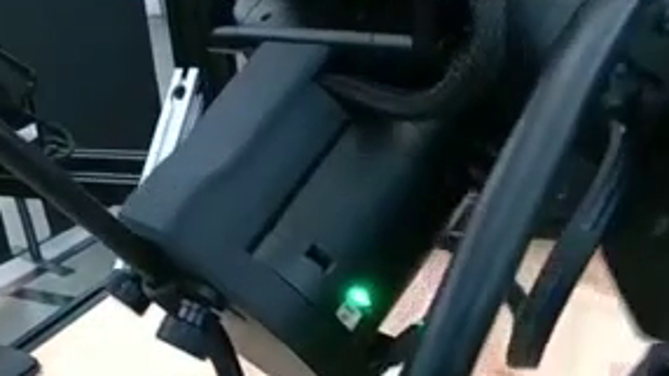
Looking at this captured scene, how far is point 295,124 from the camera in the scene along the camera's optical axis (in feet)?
0.480

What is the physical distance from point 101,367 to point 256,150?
26.2 cm

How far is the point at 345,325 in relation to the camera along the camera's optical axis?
0.138m

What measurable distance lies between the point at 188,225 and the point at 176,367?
0.247 meters

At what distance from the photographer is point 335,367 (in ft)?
0.447

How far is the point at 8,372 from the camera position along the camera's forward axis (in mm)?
349

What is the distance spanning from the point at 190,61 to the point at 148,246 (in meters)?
0.401

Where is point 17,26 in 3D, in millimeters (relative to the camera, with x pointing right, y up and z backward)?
(-1005, 513, -2344)

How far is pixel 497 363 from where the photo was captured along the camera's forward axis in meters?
0.345

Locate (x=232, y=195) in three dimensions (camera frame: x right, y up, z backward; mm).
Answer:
(-19, -1, -137)

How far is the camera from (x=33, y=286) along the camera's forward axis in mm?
2367

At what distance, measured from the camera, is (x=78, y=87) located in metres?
2.582

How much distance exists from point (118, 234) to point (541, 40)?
86mm

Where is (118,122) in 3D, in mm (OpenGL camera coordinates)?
(-809, 244, -2776)

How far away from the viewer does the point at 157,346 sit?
1.241ft

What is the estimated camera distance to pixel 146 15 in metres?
2.836
